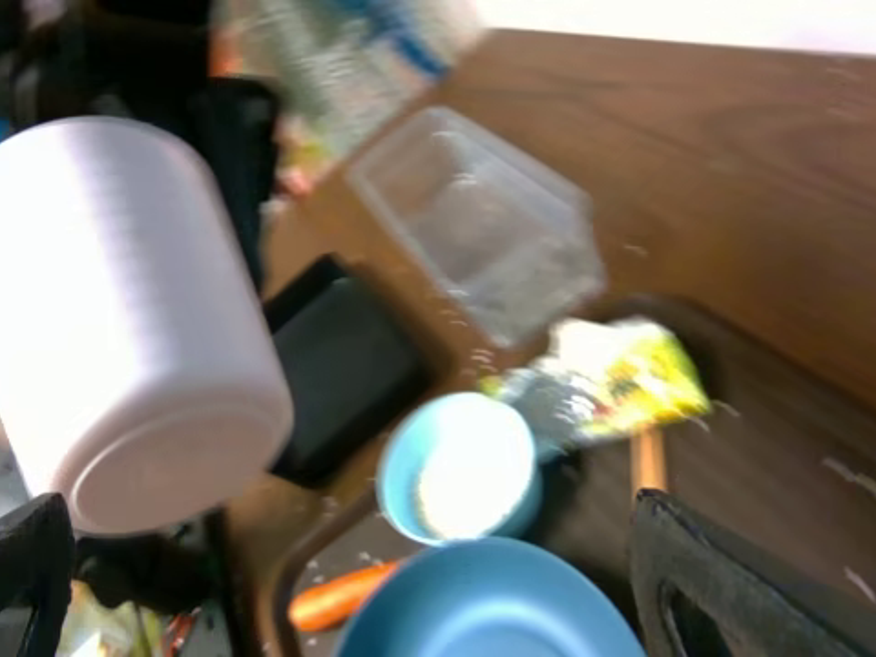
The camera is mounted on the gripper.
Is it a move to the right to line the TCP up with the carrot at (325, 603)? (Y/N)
N

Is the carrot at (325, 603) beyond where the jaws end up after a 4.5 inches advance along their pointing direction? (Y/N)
Y

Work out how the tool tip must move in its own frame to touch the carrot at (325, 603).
left by 0.9 inches, down by 12.0 inches, forward by 9.7 inches

